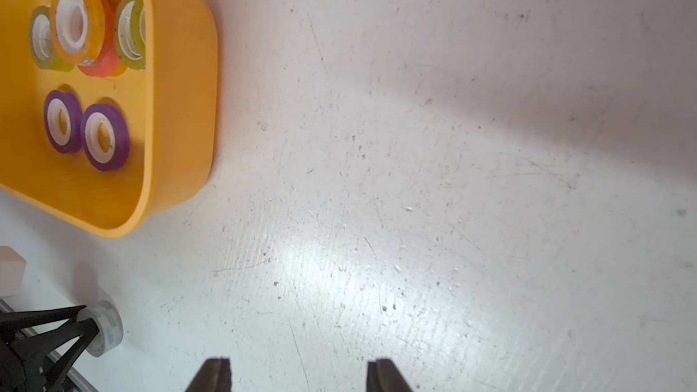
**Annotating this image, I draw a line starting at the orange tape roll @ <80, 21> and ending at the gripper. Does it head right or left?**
Right.

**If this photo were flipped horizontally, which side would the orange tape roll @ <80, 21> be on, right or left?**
Right.

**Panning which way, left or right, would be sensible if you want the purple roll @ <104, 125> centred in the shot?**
Left.

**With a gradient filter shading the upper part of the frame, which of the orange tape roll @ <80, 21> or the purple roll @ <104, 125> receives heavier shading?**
The orange tape roll.

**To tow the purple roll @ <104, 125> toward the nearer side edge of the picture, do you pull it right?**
No.

